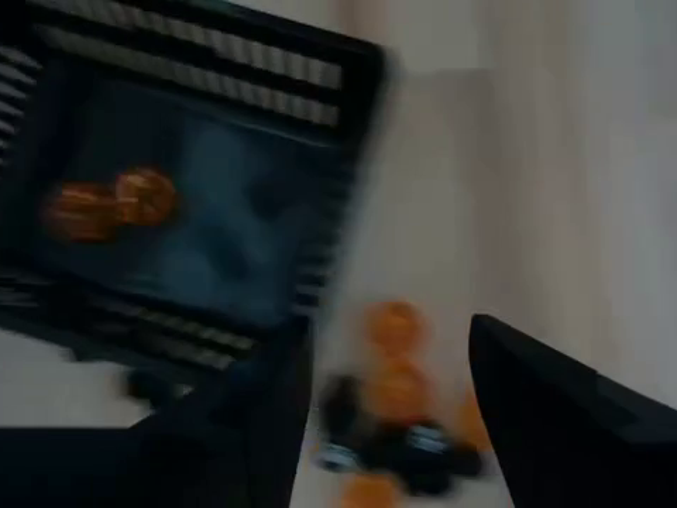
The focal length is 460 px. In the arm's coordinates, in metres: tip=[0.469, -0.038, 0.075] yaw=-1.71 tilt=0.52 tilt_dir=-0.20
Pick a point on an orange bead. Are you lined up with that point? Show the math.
Orange bead: at (395, 319)
Where the gripper would land: (367, 333)
Gap right in the picture ≈ 0.010 m
Gap up in the picture ≈ 0.005 m
Picture right, in the arm's axes = (cos(yaw), sin(yaw)) = (cos(-1.71), sin(-1.71)) = (-0.139, -0.990)
Picture up, in the arm's axes = (-sin(yaw), cos(yaw)) = (0.990, -0.139)
Move = gap right * picture right + gap up * picture up = 0.010 * (-0.139, -0.990) + 0.005 * (0.990, -0.139) = (0.004, -0.011) m
Target = tip + move = (0.469, -0.038) + (0.004, -0.011) = (0.473, -0.049) m
Distance to move = sqrt(0.004^2 + (-0.011)^2) = 0.012 m
Lined up (within 0.02 m)? 0.012 < 0.02, so yes
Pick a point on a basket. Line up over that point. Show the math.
Basket: at (54, 92)
Where the gripper would land: (367, 333)
Gap right in the picture ≈ -0.130 m
Gap up in the picture ≈ 0.097 m
Picture right, in the arm's axes = (cos(yaw), sin(yaw)) = (cos(-1.71), sin(-1.71)) = (-0.139, -0.990)
Picture up, in the arm's axes = (-sin(yaw), cos(yaw)) = (0.990, -0.139)
Move = gap right * picture right + gap up * picture up = -0.130 * (-0.139, -0.990) + 0.097 * (0.990, -0.139) = (0.114, 0.115) m
Target = tip + move = (0.469, -0.038) + (0.114, 0.115) = (0.583, 0.077) m
Distance to move = sqrt(0.114^2 + 0.115^2) = 0.162 m
Lined up to begin with (within 0.02 m)? 0.162 >= 0.02, so no
